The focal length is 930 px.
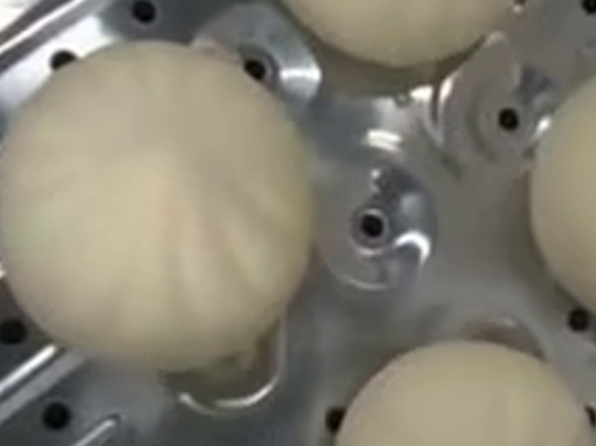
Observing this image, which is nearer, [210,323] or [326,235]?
[210,323]

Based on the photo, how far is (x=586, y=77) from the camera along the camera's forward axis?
0.870 ft

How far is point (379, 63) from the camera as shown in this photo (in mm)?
260

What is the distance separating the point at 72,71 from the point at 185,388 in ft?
0.262

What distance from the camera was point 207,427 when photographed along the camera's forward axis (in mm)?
237

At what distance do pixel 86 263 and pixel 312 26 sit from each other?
8.7cm

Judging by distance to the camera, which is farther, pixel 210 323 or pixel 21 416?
pixel 21 416

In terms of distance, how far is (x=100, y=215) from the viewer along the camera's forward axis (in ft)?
0.650

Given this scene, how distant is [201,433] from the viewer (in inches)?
9.30

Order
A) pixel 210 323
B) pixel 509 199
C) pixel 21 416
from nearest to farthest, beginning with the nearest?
pixel 210 323 < pixel 21 416 < pixel 509 199

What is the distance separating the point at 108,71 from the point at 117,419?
3.33 inches

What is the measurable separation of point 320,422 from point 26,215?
3.51 inches

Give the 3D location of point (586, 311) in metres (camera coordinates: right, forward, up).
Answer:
(0.082, 0.255, -0.025)

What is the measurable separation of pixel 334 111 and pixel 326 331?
60mm

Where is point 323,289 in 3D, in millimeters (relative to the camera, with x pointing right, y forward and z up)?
(7, 248, -18)

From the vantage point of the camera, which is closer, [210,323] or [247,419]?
[210,323]

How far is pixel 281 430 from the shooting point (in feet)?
0.784

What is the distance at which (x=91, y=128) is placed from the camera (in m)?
0.202

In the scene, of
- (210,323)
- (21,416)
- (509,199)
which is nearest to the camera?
(210,323)

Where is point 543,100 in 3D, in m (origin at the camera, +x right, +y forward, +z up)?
(0.070, 0.263, 0.035)

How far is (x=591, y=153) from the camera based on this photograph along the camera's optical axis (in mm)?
219

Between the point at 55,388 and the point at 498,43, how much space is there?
0.151m

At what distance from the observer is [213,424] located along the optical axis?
0.237 metres
